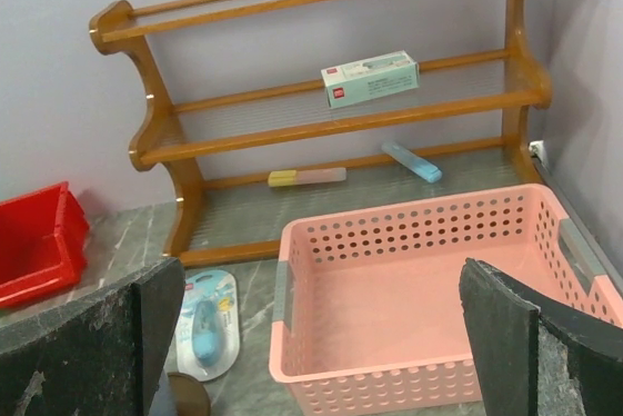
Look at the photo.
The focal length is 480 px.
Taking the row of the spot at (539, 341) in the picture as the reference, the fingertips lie above it.
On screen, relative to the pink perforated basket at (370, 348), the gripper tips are higher.
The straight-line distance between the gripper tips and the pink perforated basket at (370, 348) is 36.8 cm.
